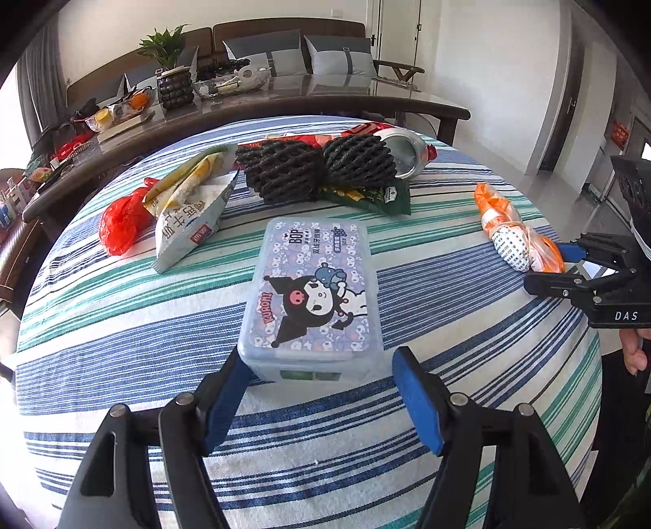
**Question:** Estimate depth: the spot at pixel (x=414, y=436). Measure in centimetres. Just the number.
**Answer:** 9.5

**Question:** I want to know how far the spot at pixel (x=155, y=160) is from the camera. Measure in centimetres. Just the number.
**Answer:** 30.7

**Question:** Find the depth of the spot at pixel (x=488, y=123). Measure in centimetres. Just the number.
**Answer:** 162.8

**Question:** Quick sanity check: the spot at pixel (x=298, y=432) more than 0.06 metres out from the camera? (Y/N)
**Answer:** Y

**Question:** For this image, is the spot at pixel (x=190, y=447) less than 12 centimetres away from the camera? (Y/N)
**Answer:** Y

